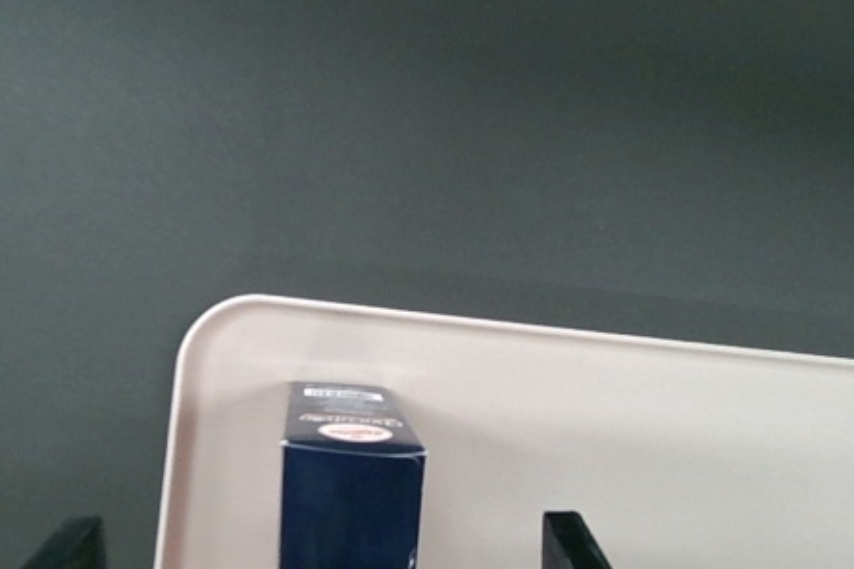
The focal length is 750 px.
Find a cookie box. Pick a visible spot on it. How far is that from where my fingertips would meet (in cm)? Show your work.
Where the fingertips would meet: pixel (317, 514), depth ≈ 16.3 cm
Cookie box: pixel (351, 554), depth ≈ 22.1 cm
Forward = object depth − fingertip depth = 22.1 − 16.3 = 5.8 cm
Right of the fingertips ≈ 0.6 cm
Down from the fingertips ≈ 3.1 cm
Distance = √(forward² + right² + down²) = √(5.8² + 0.6² + 3.1²) = 6.6 cm
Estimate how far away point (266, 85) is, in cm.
35.0
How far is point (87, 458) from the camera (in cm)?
34.7
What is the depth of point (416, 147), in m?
0.357
